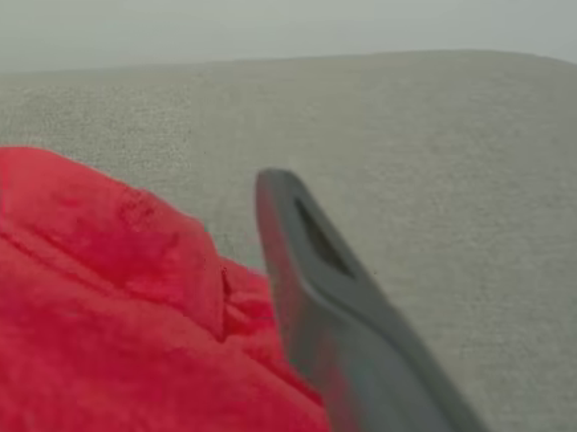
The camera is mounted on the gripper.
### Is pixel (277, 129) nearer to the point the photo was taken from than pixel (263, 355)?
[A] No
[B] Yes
A

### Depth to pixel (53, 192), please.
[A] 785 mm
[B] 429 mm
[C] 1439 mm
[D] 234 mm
D

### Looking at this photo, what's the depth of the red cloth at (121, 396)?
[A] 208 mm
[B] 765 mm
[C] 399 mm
A

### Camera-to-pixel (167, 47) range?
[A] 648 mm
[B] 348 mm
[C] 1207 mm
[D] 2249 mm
A

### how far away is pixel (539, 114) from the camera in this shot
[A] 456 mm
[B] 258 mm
A

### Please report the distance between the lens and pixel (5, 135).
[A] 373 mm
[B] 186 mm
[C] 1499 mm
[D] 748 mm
A

